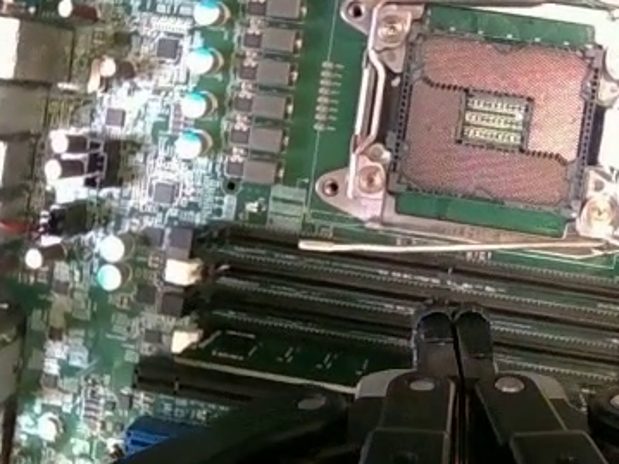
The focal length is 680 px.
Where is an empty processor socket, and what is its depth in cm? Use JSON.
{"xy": [490, 123], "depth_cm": 21.0}
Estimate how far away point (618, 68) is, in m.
0.204
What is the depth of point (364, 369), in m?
0.200
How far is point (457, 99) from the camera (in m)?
0.209
